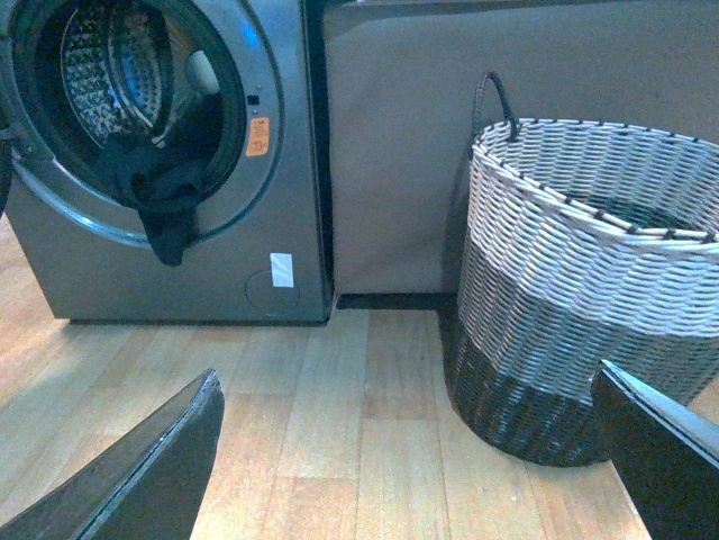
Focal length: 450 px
Prompt: Tell me the distance from the camera to the point at (531,349).
Response: 58.8cm

Prompt: From the camera, how far is the point at (676,260)?
Response: 45.2cm

Prompt: Could you estimate how far the point at (457,398) is from the camera?
Response: 76.6cm

Prompt: What depth does the camera see the point at (478,514) at?
Response: 63.0cm

Prompt: Tell me: the point at (273,398) or the point at (299,329), which is nearer the camera?
Response: the point at (273,398)

Prompt: Range to the point at (181,369)?
Response: 87.9cm

